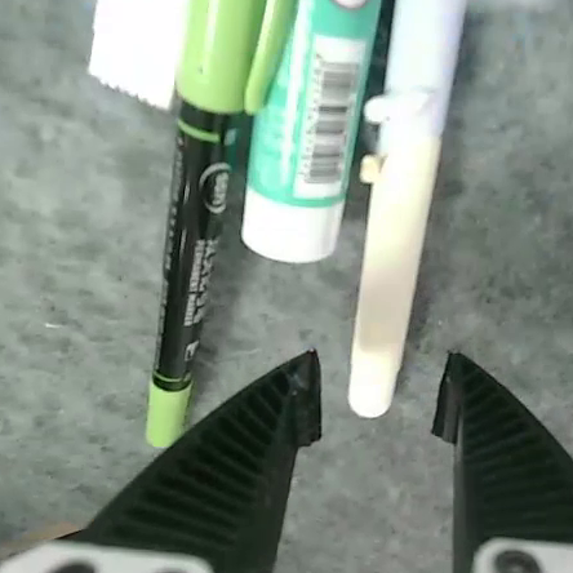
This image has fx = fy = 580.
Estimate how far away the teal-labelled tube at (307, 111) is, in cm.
9.8
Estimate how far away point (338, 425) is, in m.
0.155
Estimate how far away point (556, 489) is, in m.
0.090
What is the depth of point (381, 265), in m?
0.120
